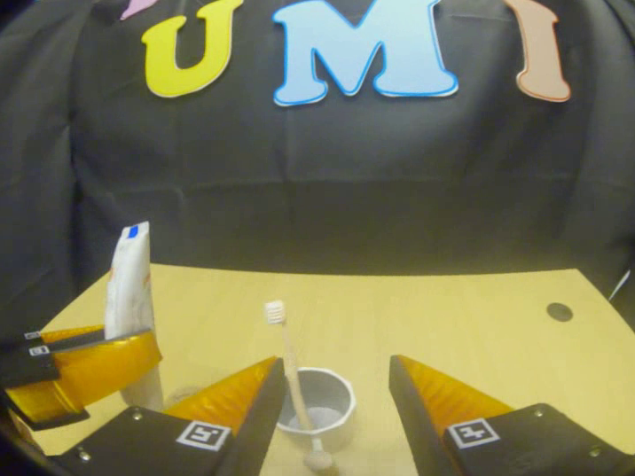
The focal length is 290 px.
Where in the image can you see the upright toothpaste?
(129, 294)

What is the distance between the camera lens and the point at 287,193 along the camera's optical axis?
23.09 inches

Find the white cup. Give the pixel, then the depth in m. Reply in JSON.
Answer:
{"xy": [323, 409], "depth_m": 0.253}

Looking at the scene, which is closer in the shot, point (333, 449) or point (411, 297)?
point (333, 449)

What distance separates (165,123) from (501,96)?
0.758 m

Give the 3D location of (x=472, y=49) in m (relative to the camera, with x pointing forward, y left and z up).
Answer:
(0.361, -0.283, 0.414)

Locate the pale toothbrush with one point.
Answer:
(293, 365)

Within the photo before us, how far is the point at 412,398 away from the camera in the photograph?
0.094 metres

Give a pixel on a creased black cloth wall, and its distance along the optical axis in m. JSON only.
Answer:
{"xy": [348, 170], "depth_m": 0.536}

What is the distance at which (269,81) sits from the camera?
50.6cm

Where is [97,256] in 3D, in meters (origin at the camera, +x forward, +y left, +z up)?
(0.815, 0.821, -0.074)

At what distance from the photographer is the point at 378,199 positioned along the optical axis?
1.783 ft

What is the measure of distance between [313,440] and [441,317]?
29.8 centimetres

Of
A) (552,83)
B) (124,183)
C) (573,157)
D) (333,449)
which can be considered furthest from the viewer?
(124,183)

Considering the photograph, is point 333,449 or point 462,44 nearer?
point 333,449

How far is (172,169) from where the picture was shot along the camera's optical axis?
2.068ft

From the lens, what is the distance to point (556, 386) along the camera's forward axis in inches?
8.24

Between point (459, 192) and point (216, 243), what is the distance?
571 millimetres

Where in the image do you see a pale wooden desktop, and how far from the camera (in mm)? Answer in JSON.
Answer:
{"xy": [481, 330], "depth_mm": 347}

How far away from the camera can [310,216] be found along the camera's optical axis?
1.948 ft

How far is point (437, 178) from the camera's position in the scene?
0.495 meters

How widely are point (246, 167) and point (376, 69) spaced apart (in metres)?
0.353
